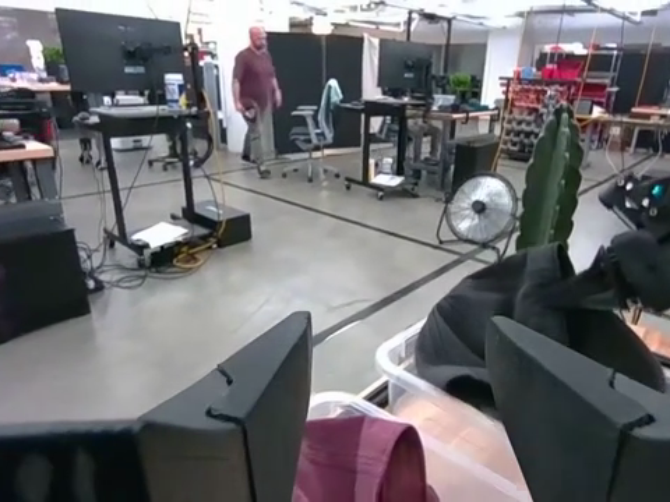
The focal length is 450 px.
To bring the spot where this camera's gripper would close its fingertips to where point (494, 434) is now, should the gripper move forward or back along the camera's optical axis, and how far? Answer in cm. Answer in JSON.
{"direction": "forward", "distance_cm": 22.9}

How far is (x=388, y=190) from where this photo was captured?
4.870 meters

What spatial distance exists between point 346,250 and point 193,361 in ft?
5.237

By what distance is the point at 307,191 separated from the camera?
500.0 centimetres

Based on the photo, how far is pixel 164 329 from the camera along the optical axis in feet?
8.047

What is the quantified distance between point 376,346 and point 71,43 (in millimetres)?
2323

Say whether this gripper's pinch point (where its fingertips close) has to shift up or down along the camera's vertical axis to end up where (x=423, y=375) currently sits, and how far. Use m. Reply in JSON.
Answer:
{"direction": "down", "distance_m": 0.095}

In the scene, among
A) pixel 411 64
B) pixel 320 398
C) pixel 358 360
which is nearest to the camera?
pixel 320 398

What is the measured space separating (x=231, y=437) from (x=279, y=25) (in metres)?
6.112

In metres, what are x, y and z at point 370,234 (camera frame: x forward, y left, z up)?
(3.818, -0.307, 0.135)

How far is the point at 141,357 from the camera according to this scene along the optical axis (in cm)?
222.7

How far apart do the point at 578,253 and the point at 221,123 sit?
463.2 cm

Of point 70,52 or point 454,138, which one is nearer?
point 70,52

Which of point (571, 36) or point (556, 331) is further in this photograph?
point (571, 36)

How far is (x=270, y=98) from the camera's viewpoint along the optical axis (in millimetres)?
5266

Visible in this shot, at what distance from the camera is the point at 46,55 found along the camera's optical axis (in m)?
5.216

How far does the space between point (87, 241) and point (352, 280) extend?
6.342 ft

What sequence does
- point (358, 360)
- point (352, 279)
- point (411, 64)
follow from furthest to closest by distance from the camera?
point (411, 64), point (352, 279), point (358, 360)

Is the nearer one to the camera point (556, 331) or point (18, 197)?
point (556, 331)

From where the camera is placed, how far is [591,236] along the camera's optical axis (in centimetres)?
358.7

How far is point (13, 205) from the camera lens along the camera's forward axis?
2.422 meters

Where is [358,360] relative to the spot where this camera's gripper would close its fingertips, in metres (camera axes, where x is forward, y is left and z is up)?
(2.057, -0.097, -0.507)

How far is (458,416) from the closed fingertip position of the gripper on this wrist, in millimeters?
290

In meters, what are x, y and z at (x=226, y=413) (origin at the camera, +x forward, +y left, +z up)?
(0.062, 0.014, -0.022)

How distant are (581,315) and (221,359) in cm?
201.9

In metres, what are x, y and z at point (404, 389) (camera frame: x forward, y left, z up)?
(0.406, -0.063, -0.126)

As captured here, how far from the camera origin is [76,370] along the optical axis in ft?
7.023
